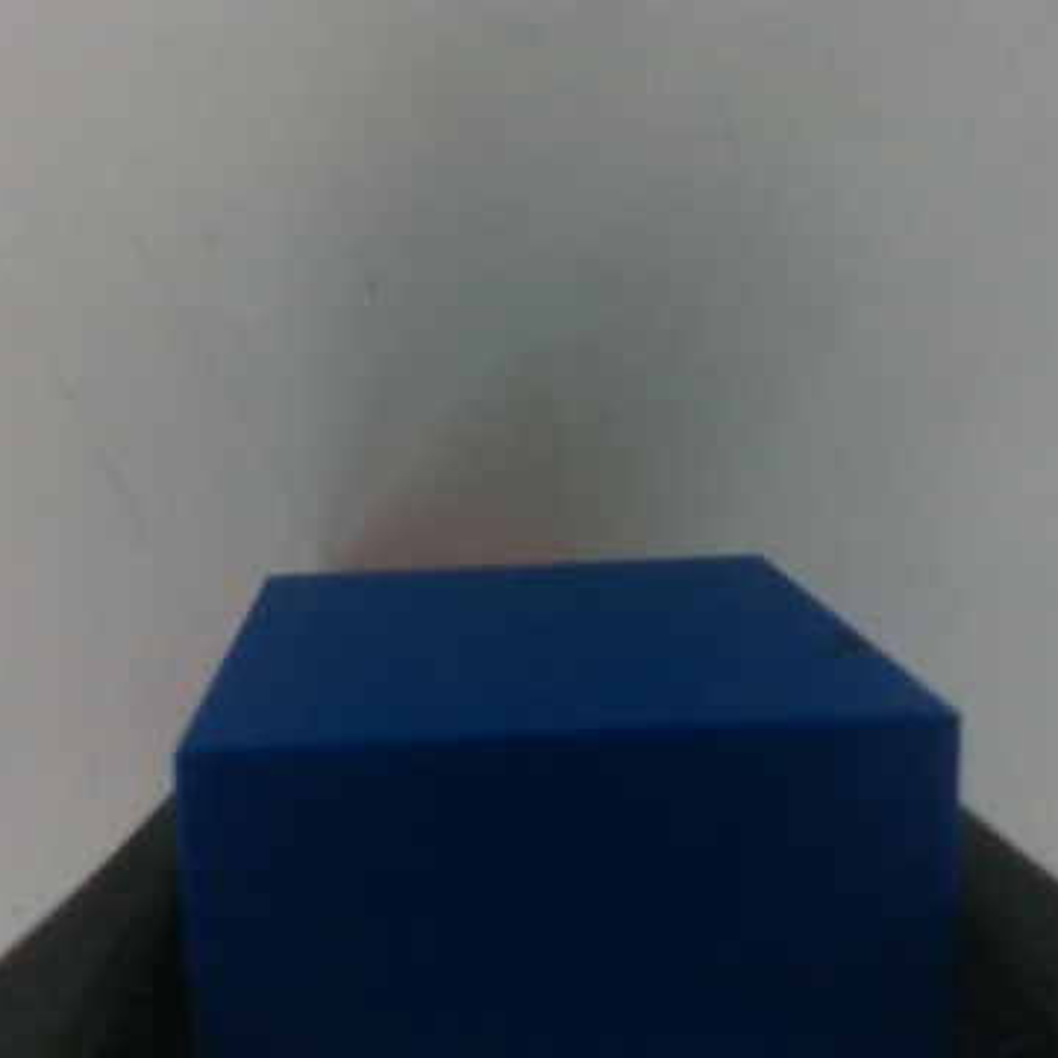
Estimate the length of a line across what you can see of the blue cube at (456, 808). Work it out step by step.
Physical size ≈ 5.7 cm
Edges: (177, 808), (959, 808)
Size in pixels = 959 − 177 = 782 px
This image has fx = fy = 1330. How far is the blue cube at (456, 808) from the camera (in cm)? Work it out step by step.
Distance = focal length × physical size / size in pixels = 1330 × 5.7 / 782 = 9.7 cm
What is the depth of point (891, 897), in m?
0.101
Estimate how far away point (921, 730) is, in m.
0.099
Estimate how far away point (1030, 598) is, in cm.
26.0
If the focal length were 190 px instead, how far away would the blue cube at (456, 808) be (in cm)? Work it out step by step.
Distance = focal length × physical size / size in pixels = 190 × 5.7 / 782 = 1.4 cm
